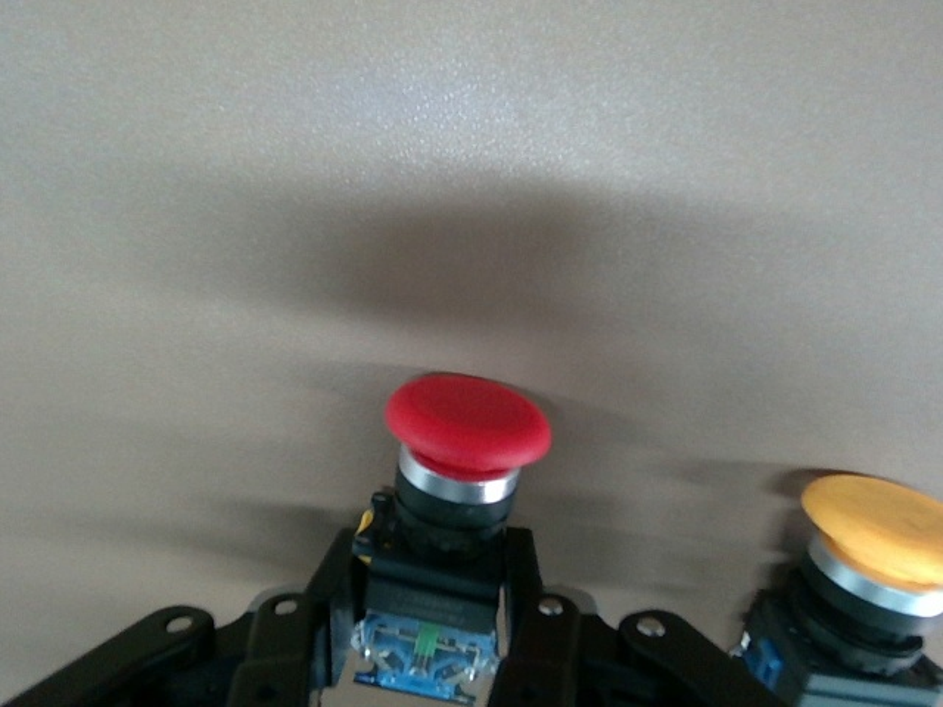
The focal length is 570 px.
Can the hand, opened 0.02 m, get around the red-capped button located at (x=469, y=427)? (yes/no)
No.
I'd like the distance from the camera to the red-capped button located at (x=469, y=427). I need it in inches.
4.9 in.
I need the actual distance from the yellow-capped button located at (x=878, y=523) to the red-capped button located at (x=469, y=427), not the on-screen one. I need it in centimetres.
9.8 cm.
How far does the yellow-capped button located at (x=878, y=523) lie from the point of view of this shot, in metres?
0.131 m.
